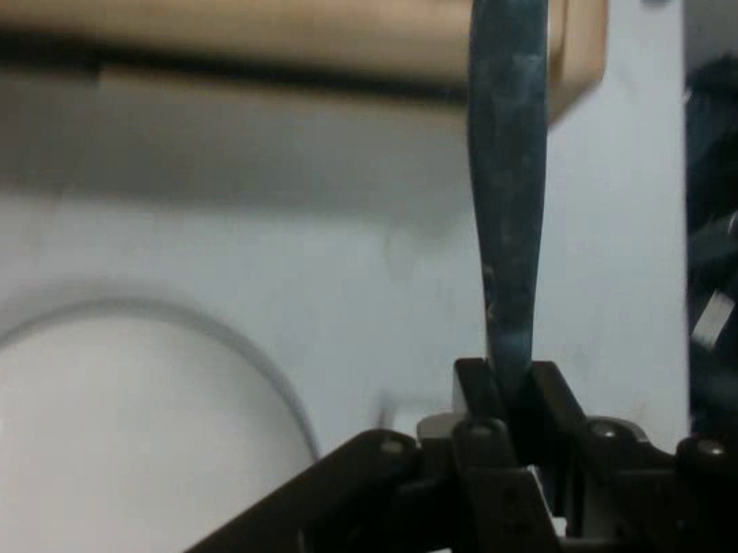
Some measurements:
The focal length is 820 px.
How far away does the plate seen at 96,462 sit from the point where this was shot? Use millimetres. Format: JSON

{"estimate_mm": 374}

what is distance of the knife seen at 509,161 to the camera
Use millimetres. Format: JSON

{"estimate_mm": 166}

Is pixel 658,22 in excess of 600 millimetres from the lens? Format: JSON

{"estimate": false}

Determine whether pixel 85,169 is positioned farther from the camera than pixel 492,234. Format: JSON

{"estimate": true}

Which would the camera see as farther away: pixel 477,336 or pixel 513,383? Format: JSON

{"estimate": "pixel 477,336"}

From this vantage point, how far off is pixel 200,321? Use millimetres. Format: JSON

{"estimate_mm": 386}

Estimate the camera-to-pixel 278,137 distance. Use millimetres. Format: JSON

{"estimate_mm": 414}

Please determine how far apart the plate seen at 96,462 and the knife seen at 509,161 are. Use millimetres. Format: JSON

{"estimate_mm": 277}

